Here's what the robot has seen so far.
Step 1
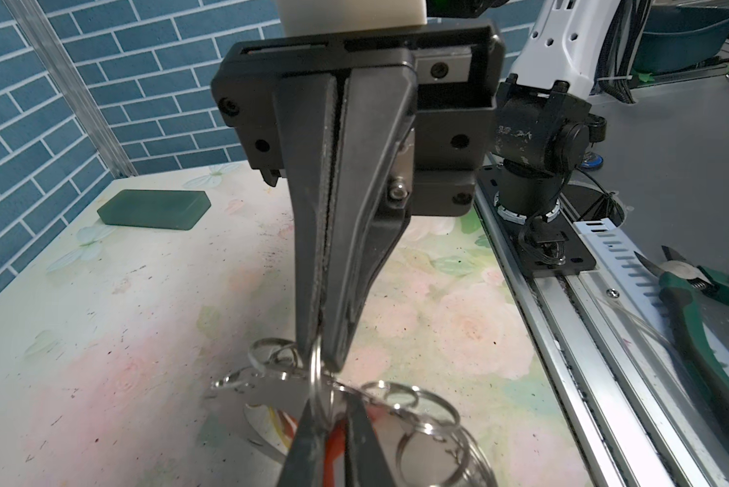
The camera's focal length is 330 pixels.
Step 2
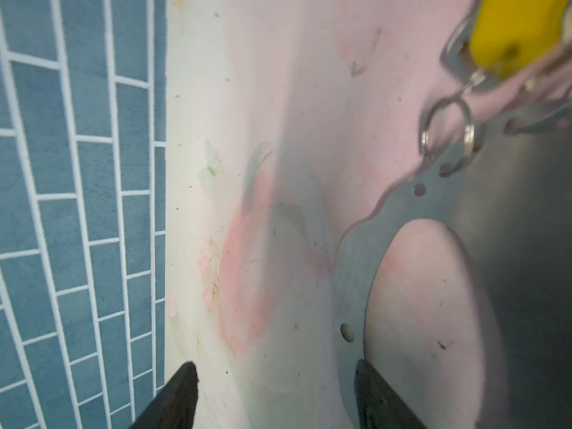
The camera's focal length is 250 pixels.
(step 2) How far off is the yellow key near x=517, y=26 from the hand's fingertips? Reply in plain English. The gap from the gripper tips to the yellow key near x=517, y=26 is around 128 mm.
